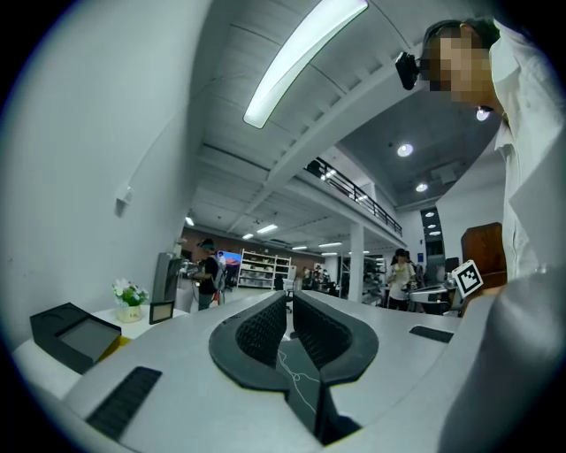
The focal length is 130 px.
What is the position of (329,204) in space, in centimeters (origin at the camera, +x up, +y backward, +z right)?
(42.2, -260.6, 85.5)

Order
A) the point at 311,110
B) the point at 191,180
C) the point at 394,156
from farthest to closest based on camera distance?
the point at 394,156 > the point at 191,180 > the point at 311,110

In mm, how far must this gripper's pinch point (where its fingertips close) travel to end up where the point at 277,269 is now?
5795

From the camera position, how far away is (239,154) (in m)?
1.781

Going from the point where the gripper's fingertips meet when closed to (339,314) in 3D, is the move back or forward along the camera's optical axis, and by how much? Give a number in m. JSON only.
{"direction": "back", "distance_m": 0.044}

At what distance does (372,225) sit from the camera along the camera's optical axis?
3.576m

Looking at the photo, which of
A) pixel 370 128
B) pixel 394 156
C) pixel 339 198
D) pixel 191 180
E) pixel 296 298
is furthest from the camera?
pixel 394 156

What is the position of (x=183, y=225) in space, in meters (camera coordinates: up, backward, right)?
(0.011, -2.067, -1.860)

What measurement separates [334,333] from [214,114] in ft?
6.325

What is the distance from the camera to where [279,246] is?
5.606 meters

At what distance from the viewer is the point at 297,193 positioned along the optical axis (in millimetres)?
2217

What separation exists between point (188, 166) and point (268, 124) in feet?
3.671

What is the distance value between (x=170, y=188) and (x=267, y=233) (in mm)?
3953

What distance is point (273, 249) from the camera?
5.701 metres

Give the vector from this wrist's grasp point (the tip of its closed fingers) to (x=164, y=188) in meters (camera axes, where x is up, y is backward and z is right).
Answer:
(0.392, -0.845, -1.123)

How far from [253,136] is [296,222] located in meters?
3.062

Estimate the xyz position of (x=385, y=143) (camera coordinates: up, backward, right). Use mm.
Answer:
(2908, -3675, 3476)

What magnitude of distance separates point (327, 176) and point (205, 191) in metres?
3.016

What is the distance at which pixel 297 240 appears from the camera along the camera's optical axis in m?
5.063

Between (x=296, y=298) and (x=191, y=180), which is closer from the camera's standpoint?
(x=296, y=298)

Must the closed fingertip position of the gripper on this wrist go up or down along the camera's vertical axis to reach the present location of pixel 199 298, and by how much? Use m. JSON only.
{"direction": "down", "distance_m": 1.106}

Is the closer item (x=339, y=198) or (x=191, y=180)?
(x=191, y=180)

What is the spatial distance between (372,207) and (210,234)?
6.345m

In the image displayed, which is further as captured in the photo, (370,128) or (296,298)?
(370,128)

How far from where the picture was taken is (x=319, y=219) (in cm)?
377.6

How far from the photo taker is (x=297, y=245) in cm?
512.3

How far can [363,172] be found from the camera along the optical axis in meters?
4.437
